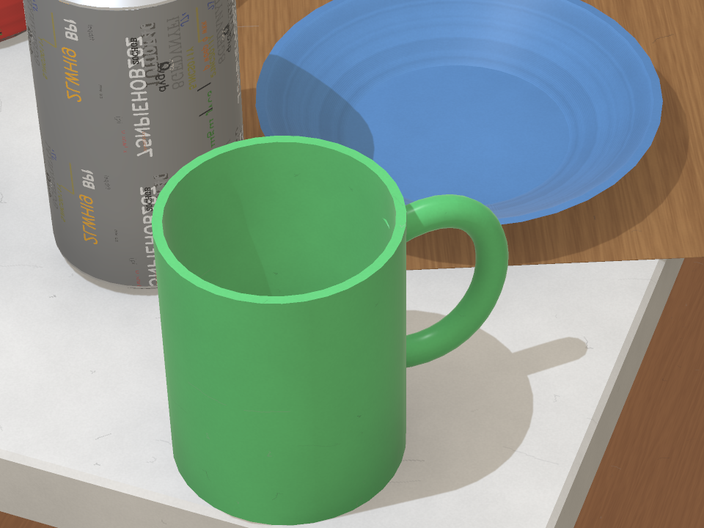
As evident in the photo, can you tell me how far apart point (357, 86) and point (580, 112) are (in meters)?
0.081

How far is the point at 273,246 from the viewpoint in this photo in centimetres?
74.2

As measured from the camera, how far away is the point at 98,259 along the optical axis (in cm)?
79.2

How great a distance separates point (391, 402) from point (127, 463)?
8.8 cm

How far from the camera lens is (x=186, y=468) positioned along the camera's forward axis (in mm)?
731

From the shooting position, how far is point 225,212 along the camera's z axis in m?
0.726

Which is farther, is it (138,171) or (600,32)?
(600,32)

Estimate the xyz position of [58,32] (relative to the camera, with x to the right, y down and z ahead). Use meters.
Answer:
(-0.089, -0.070, 0.733)

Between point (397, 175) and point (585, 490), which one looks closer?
point (585, 490)

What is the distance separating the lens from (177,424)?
72.4 cm

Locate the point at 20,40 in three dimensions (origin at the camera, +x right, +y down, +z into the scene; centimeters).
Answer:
(-12.4, -8.3, 90.4)

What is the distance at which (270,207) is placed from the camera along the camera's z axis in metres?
0.731

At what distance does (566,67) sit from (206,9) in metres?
0.183

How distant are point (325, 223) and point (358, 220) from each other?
0.014 meters

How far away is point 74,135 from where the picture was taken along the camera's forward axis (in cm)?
75.9

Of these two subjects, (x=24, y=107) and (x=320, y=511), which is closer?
(x=320, y=511)

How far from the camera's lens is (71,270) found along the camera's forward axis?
809mm
